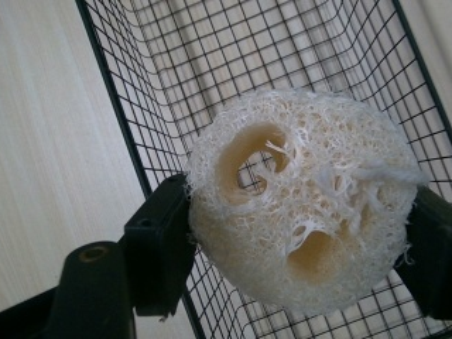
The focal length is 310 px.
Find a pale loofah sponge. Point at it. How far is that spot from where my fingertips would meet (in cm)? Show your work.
Where the fingertips would meet: at (282, 187), depth ≈ 11.2 cm
Pale loofah sponge: at (302, 240), depth ≈ 7.7 cm
Ahead = object depth - fingertip depth = 7.7 - 11.2 = -3.5 cm
Right of the fingertips ≈ 0.3 cm
Down from the fingertips ≈ 1.2 cm
Total distance = sqrt(ahead^2 + right^2 + down^2) = sqrt((-3.5)^2 + 0.3^2 + 1.2^2) = 3.7 cm
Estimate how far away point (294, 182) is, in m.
0.077
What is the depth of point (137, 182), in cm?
23.1
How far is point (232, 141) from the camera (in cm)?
8.3
